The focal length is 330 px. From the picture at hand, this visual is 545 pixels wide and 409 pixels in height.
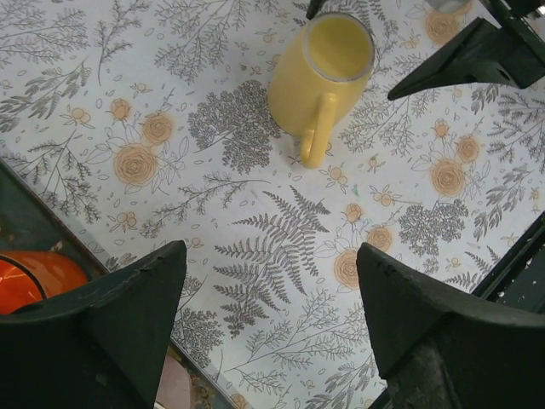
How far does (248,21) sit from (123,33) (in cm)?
12.5

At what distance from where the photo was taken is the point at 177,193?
12.58 inches

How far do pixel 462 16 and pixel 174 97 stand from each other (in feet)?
1.11

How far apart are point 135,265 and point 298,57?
198mm

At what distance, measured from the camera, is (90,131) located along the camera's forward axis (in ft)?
1.02

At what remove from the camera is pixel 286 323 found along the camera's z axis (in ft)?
1.07

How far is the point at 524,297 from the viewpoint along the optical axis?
365mm

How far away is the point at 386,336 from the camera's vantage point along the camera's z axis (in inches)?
4.32

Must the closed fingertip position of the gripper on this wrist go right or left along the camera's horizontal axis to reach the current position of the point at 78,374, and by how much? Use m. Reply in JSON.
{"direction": "left", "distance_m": 0.039}

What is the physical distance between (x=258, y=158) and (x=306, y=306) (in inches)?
6.13

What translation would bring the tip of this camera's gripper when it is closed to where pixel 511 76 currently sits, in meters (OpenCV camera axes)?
(0.121, -0.085, 0.015)

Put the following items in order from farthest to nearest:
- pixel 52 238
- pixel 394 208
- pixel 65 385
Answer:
pixel 394 208, pixel 52 238, pixel 65 385

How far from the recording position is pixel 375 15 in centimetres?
36.2

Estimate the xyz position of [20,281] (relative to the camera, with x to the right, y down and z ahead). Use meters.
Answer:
(-0.168, 0.049, 0.218)

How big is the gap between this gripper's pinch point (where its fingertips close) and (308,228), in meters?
0.19

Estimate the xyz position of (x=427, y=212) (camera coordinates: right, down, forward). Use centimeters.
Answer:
(16.5, 0.5, 35.6)

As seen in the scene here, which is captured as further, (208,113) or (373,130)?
(373,130)

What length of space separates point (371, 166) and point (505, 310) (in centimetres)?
28.6

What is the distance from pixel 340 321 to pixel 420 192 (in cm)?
16.1

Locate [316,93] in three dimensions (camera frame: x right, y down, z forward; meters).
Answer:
(0.033, -0.088, 0.254)

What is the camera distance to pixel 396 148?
0.36 meters

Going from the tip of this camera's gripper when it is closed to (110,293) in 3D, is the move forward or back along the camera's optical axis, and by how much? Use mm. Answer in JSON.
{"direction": "back", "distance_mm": 63}

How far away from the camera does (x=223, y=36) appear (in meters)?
0.34

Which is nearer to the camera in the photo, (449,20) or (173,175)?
(173,175)

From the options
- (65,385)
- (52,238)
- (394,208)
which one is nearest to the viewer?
(65,385)

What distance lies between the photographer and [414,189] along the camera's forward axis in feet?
1.17

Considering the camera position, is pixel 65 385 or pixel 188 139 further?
pixel 188 139
